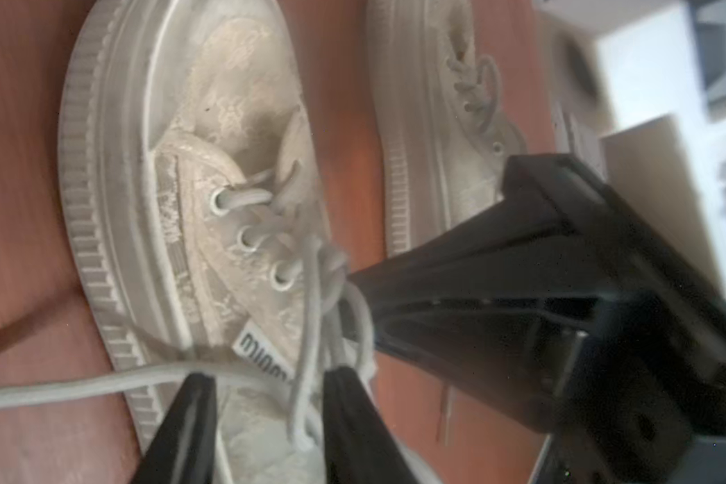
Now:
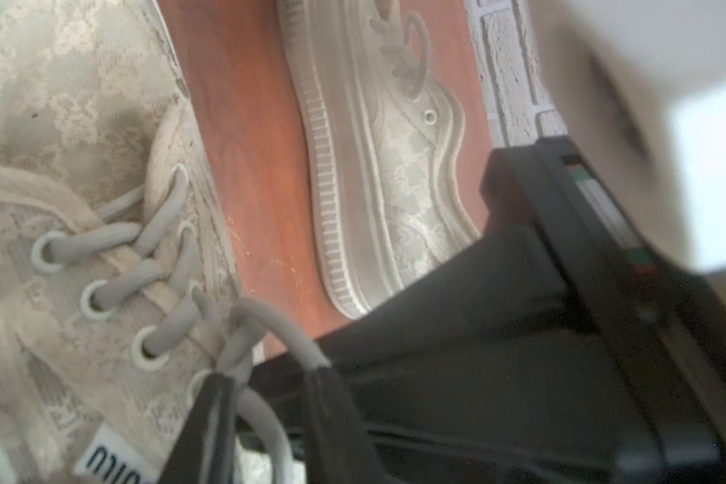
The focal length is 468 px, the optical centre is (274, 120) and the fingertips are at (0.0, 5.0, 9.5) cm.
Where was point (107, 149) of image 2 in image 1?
[247, 140]
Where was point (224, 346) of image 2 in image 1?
[329, 286]
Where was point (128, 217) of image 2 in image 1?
[264, 187]
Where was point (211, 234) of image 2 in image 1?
[316, 212]
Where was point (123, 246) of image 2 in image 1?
[262, 204]
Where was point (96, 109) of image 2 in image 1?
[243, 110]
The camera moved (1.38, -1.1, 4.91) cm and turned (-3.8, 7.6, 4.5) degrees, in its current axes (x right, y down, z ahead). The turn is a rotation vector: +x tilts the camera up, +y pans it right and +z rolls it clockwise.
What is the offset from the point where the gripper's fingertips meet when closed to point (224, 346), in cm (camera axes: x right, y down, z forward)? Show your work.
In image 1: (329, 286)
Lens distortion: small
Corrected for the turn = (329, 286) rotated by (3.8, -7.6, -4.5) degrees = (277, 248)
Shift in y = 248 - 346 = -98 px
Pixels from centre = 248 - 120 = 128 px
Depth = (focal length · move down - pixels from centre · move ahead) / shift = (468 · (-1.1) - 128 · 4.91) / (-98) = (-514.8 - 628.48) / (-98) = -1143.28 / (-98) = 11.7 cm
Right of the camera ≈ -1.2 cm
Down from the camera ≈ 5.3 cm
From the fingertips = (right, down, depth) - fingertips = (-1.2, 5.3, 11.7) - (0.0, 5.0, 9.5) = (-1.2, 0.3, 2.2) cm
Between the fingers? no
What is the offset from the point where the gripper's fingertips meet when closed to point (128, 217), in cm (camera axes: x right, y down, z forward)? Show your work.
In image 1: (264, 187)
Lens distortion: small
Corrected for the turn = (264, 187) rotated by (3.8, -7.6, -4.5) degrees = (206, 159)
Shift in x = 206 - 128 = 78 px
Pixels from centre = 206 - 274 = -68 px
Depth = (focal length · move right - pixels from centre · move ahead) / shift = (468 · 1.38 - (-68) · 4.91) / 78 = (645.84 - (-333.88)) / 78 = 979.72 / 78 = 12.6 cm
Right of the camera = (x - centre x) · depth / focal length = (128 - 274) · 12.6 / 468 = -3.9 cm
Down from the camera = (y - centre y) · depth / focal length = (217 - 120) · 12.6 / 468 = 2.6 cm
From the fingertips = (right, down, depth) - fingertips = (-3.9, 2.6, 12.6) - (0.0, 5.0, 9.5) = (-3.9, -2.4, 3.1) cm
Between the fingers? no
